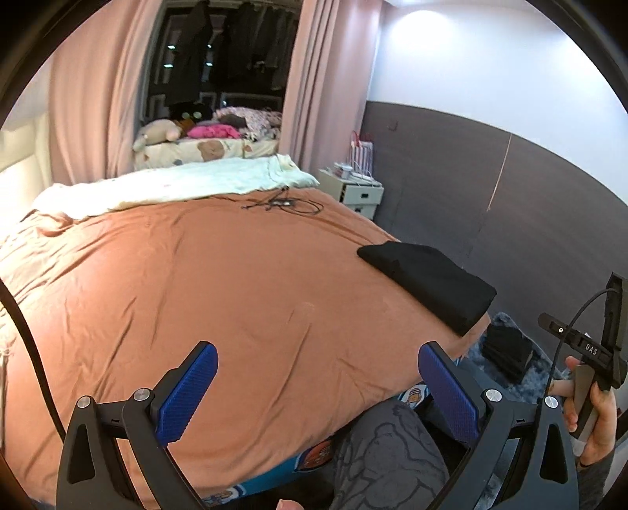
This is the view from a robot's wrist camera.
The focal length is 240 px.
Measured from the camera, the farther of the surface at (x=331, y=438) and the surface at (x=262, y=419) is the surface at (x=331, y=438).
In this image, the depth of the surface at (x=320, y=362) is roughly forty centimetres.
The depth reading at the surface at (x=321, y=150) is one hundred seventy-six centimetres.
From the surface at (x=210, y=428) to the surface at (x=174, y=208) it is eighty-two centimetres.
